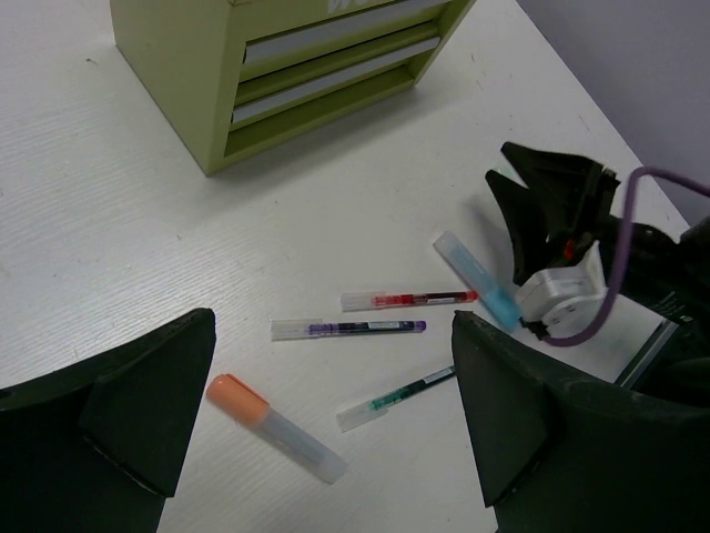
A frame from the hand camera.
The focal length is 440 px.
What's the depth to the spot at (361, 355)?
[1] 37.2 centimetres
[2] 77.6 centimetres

[1] 37.2 centimetres

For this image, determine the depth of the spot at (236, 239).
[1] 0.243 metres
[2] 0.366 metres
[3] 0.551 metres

[2] 0.366 metres

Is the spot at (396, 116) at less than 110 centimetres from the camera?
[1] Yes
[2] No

[1] Yes

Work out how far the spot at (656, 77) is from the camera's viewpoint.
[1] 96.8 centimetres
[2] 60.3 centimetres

[2] 60.3 centimetres

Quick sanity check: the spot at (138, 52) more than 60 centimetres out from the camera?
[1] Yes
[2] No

[2] No

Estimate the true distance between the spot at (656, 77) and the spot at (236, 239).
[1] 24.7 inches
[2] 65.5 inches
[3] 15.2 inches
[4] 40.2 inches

[1] 24.7 inches

